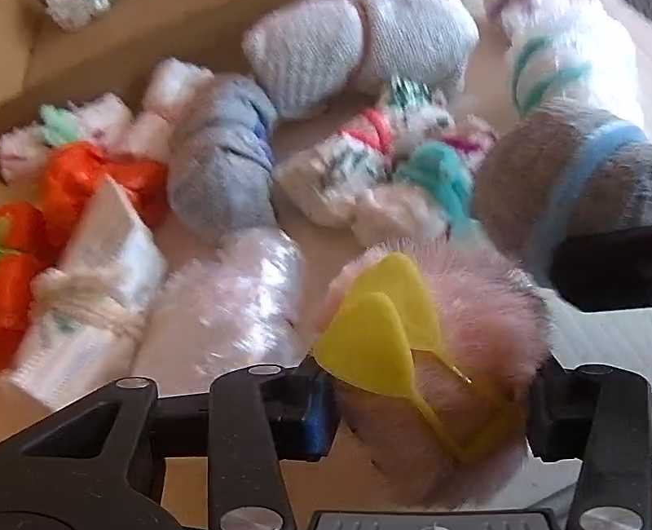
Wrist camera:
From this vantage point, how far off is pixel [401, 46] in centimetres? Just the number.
20.7
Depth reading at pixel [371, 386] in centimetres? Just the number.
11.9
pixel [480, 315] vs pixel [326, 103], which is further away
pixel [326, 103]
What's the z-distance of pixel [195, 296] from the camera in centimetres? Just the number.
17.8
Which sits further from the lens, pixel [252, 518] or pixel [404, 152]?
pixel [404, 152]
